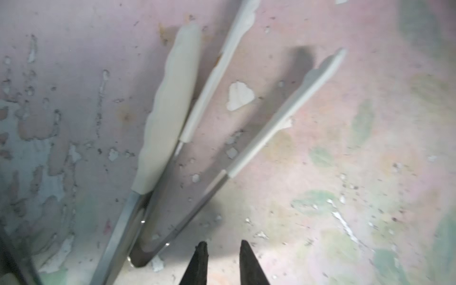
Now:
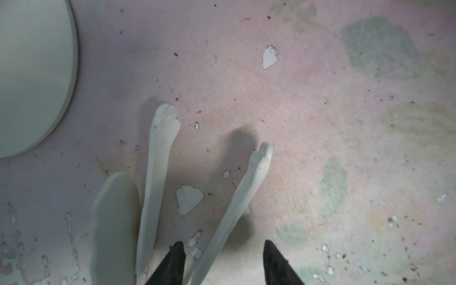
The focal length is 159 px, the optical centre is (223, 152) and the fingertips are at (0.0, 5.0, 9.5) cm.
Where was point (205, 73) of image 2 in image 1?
out of view
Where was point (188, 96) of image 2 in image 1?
out of view
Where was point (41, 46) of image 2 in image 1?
out of view
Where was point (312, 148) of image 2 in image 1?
[354, 85]
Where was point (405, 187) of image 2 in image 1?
[410, 141]
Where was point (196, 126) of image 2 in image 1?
[267, 30]
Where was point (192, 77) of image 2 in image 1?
out of view
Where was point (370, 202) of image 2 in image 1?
[384, 146]
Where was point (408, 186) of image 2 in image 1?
[413, 141]
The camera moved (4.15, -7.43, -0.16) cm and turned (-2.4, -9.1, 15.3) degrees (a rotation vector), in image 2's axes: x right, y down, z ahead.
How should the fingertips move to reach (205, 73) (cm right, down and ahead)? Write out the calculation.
In image 1: out of view, so can't triangulate
Depth by eye ≈ 10.0 cm
Right of the camera ≈ -1.1 cm
Down from the camera ≈ -4.6 cm
From the fingertips = (right, down, depth) - fingertips = (-1.1, -4.6, 10.0) - (0.0, 5.0, 9.5) = (-1.1, -9.6, 0.5) cm
Would closing now pinch that exact spot? no
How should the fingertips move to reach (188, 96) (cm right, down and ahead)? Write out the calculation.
In image 1: out of view, so can't triangulate
Depth by eye ≈ 10.2 cm
Right of the camera ≈ -2.2 cm
Down from the camera ≈ -3.3 cm
From the fingertips = (right, down, depth) - fingertips = (-2.2, -3.3, 10.2) - (0.0, 5.0, 9.5) = (-2.2, -8.3, 0.7) cm
Would closing now pinch that exact spot? no
